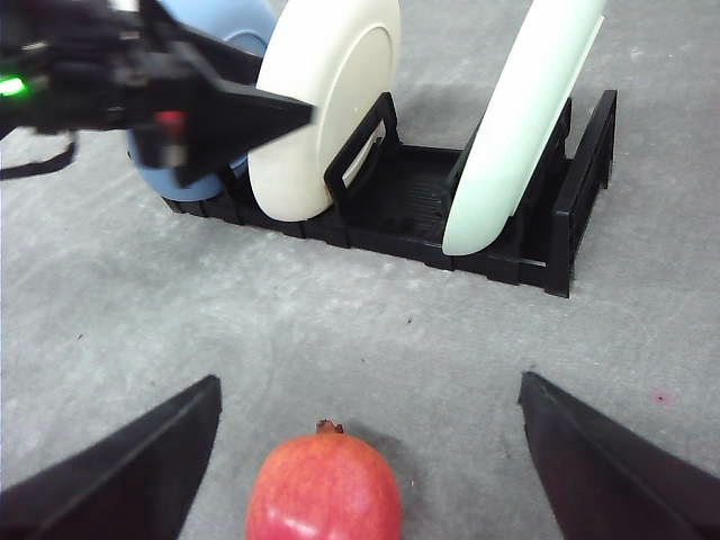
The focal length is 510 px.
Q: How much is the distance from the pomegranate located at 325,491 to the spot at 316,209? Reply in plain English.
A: Straight line: 217 mm.
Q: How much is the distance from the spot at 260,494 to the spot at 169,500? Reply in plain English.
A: Straight line: 160 mm.
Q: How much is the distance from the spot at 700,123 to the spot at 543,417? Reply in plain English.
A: Straight line: 392 mm.
